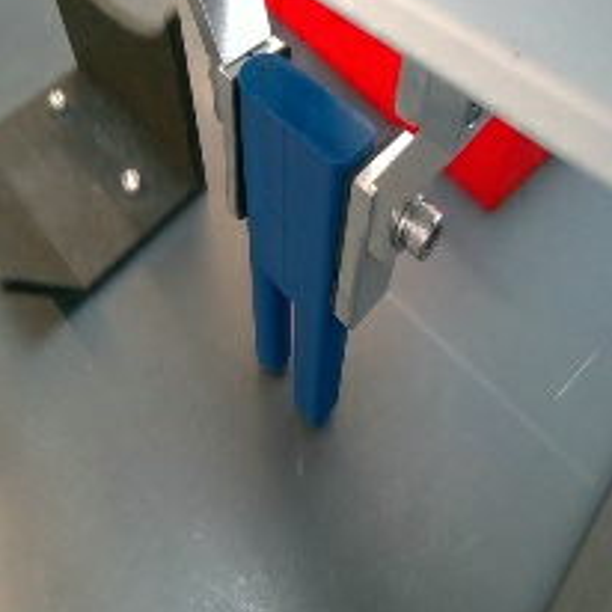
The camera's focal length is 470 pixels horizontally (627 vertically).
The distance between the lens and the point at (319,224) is 0.123 m.
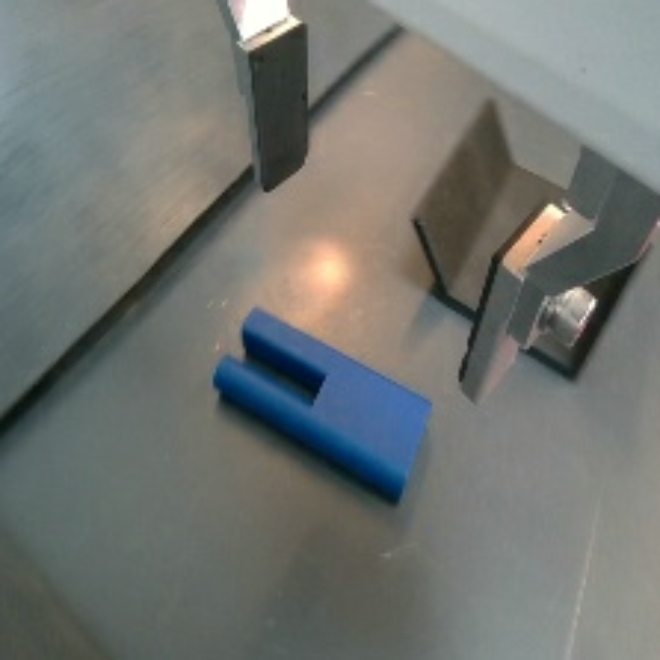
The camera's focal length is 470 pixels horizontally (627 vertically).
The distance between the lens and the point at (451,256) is 0.270 m.
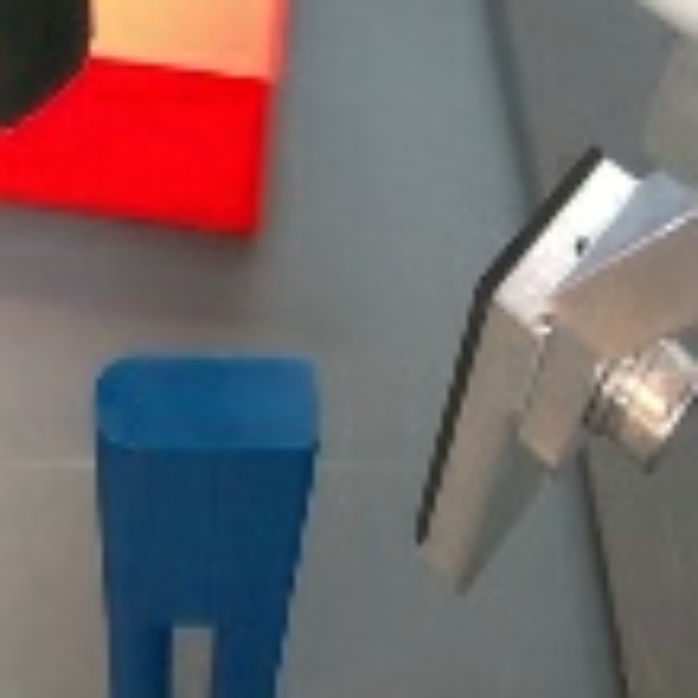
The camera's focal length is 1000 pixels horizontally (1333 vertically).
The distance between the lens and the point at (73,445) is 0.279 m.
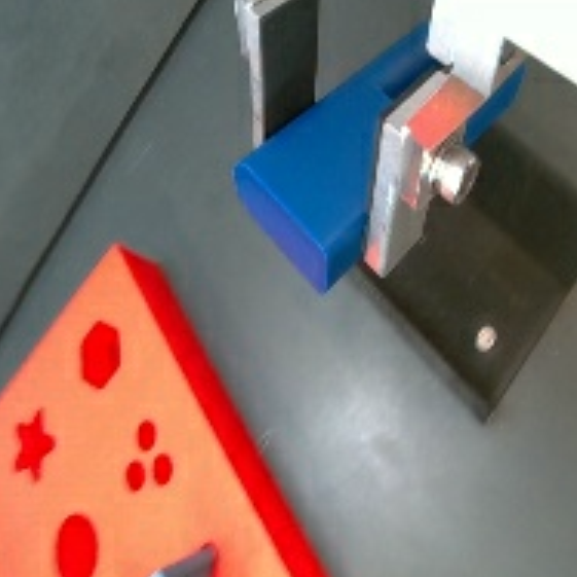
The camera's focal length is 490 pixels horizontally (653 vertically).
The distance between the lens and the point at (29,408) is 0.346 m.
